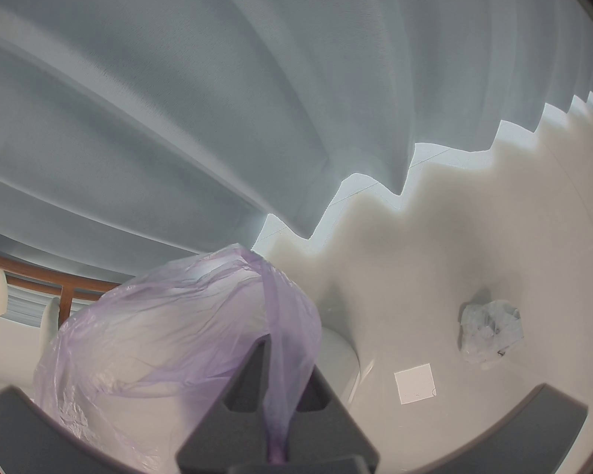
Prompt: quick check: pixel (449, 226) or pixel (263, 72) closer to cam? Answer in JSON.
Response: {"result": "pixel (263, 72)"}

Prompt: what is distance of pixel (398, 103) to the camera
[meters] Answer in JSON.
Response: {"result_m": 0.182}

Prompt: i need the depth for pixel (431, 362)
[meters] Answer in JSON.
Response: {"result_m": 0.266}

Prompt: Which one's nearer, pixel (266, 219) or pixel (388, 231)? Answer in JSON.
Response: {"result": "pixel (388, 231)"}

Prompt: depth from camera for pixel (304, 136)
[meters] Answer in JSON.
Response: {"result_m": 0.282}

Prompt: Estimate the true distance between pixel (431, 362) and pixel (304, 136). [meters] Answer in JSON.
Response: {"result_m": 0.440}

